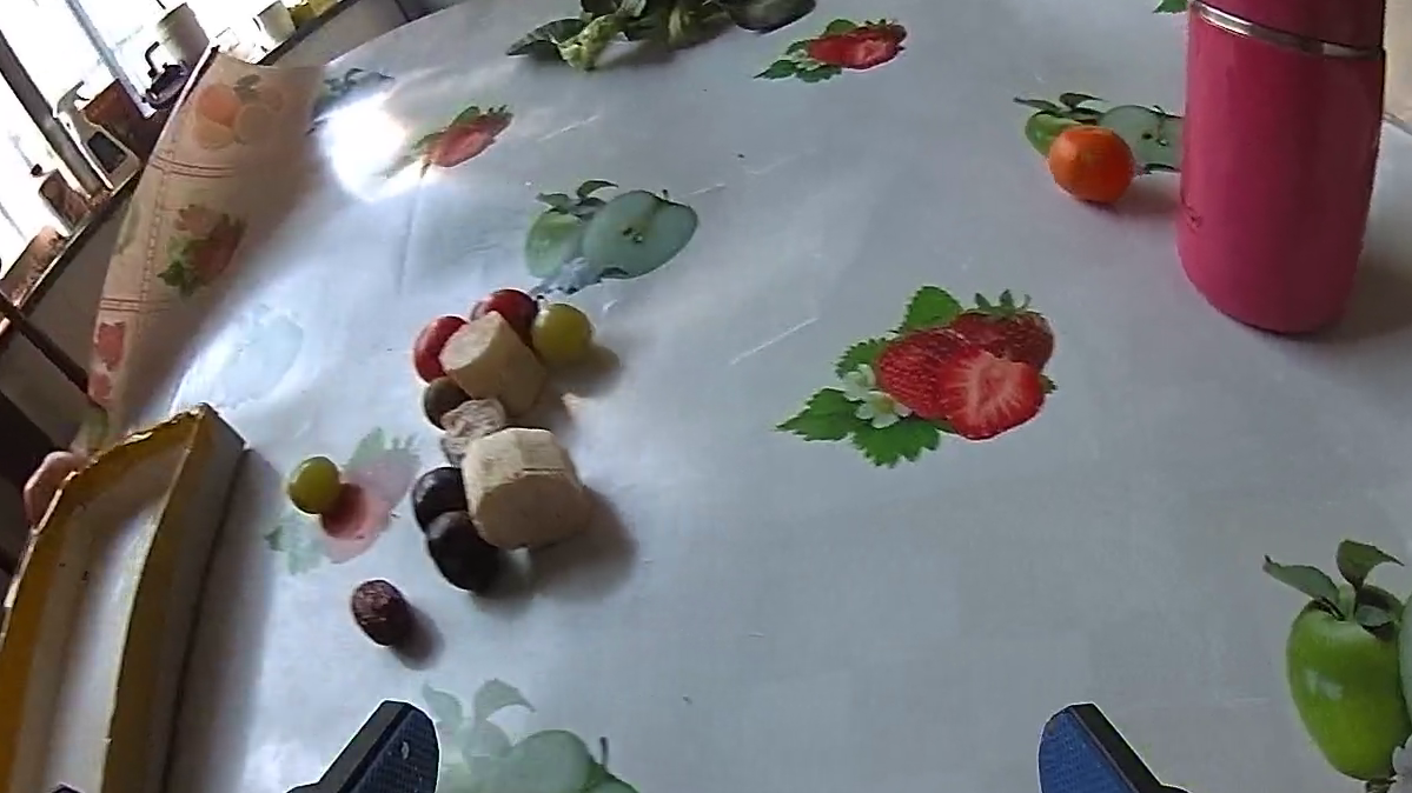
- If a robot wrongly reported which side of the pale sugarcane chunk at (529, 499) the pink flask is on, what did it report, left or right?
- Left.
- Suppose the camera faces due south. Is the pale sugarcane chunk on the west or east side of the pink flask?
- East.
